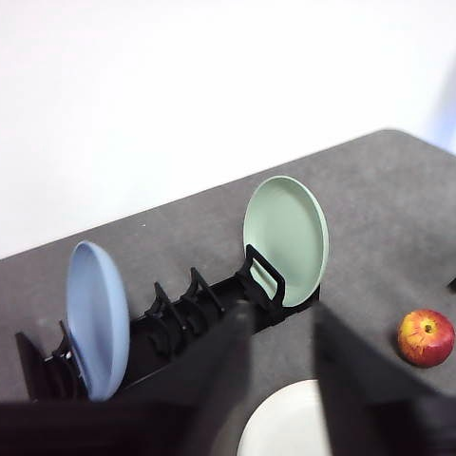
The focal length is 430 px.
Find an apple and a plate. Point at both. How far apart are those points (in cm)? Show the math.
Apple: at (427, 337), depth ≈ 56.2 cm
Plate: at (289, 427), depth ≈ 52.1 cm
Offset in the image plane ≈ 20.5 cm
Depth offset = 56.2 - 52.1 = 4.1 cm
Total distance = √(offset in the image plane² + depth offset²) = √(20.5² + 4.1²) = 20.9 cm
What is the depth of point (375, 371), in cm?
8.8
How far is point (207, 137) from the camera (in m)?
0.901
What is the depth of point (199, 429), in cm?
7.9
